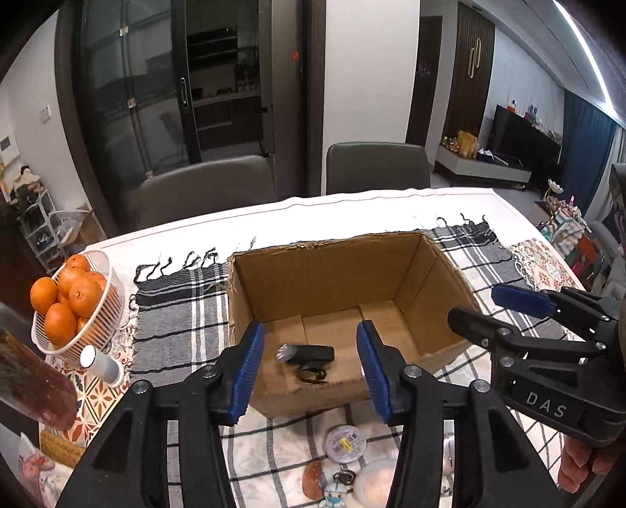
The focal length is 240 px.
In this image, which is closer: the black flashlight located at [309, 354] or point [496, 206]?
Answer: the black flashlight located at [309, 354]
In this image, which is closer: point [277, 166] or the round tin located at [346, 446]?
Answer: the round tin located at [346, 446]
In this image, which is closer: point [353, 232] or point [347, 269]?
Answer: point [347, 269]
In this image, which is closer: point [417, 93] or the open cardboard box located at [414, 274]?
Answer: the open cardboard box located at [414, 274]
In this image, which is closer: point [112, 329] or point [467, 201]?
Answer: point [112, 329]
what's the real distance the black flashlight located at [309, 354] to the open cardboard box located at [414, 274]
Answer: roughly 17.6 cm
